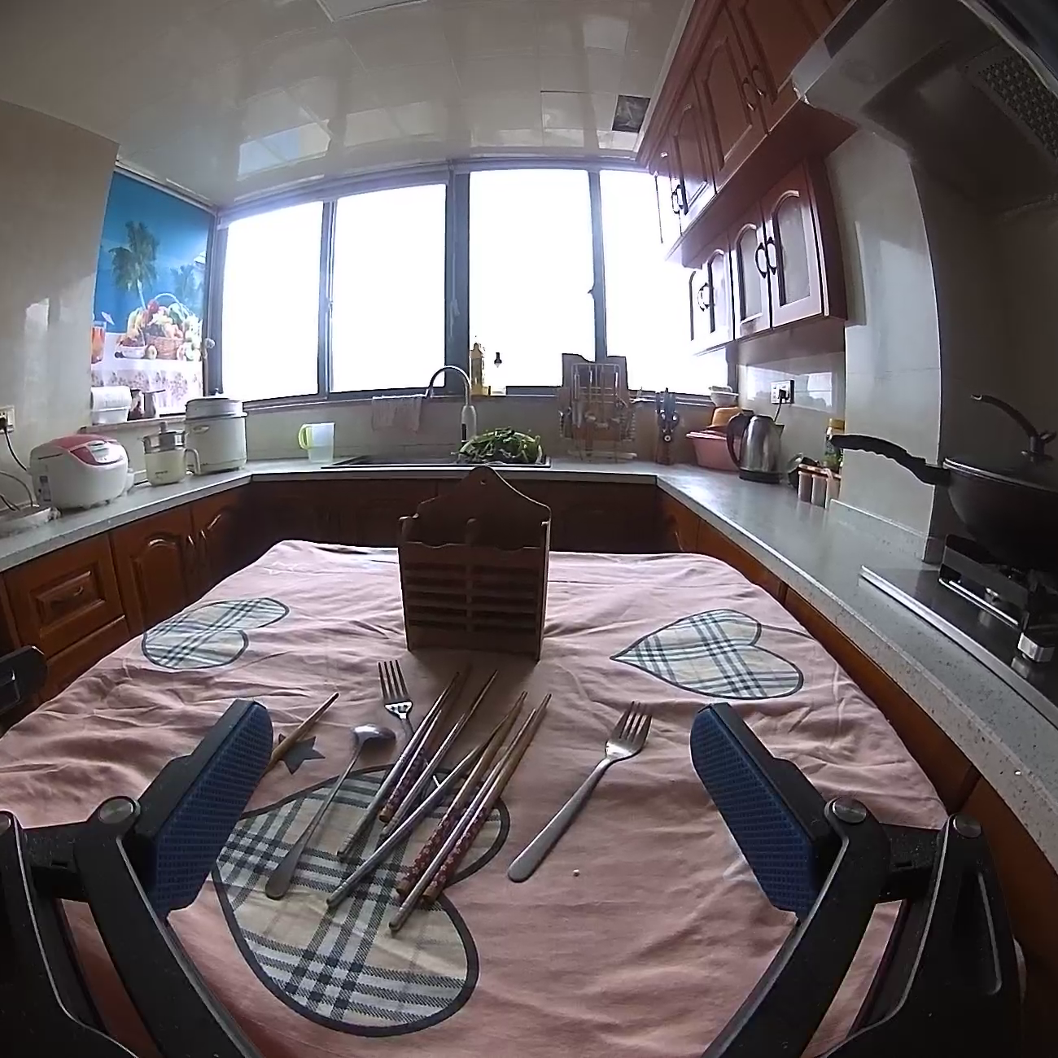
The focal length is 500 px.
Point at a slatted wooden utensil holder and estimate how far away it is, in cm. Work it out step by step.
Position in the image: (475, 545)
Endpoints: (467, 648), (479, 467)
Apparent size = √((479 - 467)² + (648 - 467)²) = 181 px
True size ≈ 19.1 cm
Distance = focal length · true size / apparent size = 500 · 19.1 / 181 = 52.8 cm
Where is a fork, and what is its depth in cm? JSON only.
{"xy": [629, 732], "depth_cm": 37.1}
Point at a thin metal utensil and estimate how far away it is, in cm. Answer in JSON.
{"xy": [367, 732], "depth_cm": 37.1}
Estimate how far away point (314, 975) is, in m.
0.170
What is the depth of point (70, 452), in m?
1.037
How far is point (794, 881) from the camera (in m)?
0.057
